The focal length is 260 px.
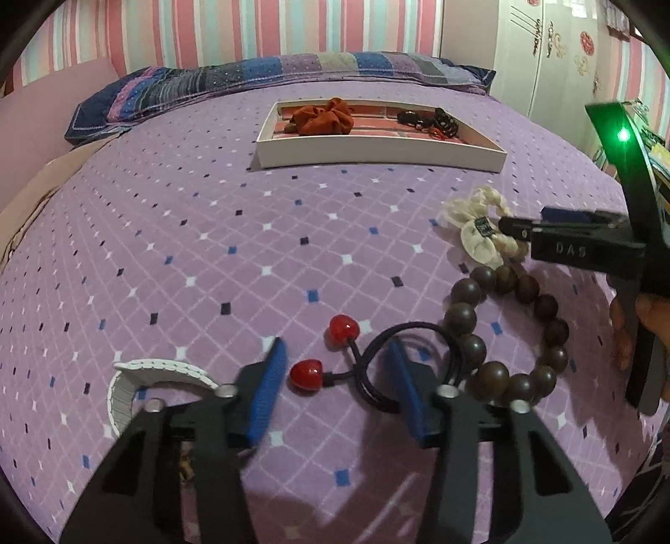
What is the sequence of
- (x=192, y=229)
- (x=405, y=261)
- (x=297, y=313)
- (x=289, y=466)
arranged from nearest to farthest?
(x=289, y=466) < (x=297, y=313) < (x=405, y=261) < (x=192, y=229)

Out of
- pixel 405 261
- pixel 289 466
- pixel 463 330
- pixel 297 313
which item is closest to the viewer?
pixel 289 466

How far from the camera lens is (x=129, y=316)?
5.32 inches

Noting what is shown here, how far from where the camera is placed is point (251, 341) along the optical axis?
0.430 ft

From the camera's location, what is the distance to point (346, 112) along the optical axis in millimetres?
322

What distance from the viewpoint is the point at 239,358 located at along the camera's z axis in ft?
0.41

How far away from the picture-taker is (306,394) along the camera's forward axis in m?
0.11

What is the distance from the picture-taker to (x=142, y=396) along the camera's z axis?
102mm

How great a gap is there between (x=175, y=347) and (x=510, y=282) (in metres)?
0.21

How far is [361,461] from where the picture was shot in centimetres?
9.4

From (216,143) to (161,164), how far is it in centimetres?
10.0

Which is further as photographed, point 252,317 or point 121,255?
point 121,255

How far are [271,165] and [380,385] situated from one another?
25.6 centimetres

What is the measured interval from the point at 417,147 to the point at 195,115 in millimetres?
671

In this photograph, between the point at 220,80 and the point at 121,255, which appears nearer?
the point at 121,255

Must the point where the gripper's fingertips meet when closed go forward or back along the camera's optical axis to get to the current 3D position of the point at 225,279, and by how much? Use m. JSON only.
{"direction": "forward", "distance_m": 0.029}

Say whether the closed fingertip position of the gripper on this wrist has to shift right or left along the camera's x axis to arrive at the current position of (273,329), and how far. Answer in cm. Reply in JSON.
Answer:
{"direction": "left", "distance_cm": 3.4}

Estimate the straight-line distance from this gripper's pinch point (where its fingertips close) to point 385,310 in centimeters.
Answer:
3.6

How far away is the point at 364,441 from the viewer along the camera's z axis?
10.0 cm

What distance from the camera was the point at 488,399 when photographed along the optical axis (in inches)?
4.07

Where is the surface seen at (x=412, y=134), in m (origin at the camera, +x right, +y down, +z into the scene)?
(0.126, -0.230, 0.368)

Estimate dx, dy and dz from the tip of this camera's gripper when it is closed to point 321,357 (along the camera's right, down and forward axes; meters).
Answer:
(-0.007, 0.008, -0.003)

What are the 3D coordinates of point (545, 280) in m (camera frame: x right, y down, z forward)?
(0.169, 0.005, 0.158)

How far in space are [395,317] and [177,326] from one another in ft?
0.43

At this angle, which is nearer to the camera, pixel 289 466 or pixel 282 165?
pixel 289 466

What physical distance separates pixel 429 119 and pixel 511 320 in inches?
15.92

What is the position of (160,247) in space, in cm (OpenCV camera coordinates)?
(-14.7, -2.3, 18.0)
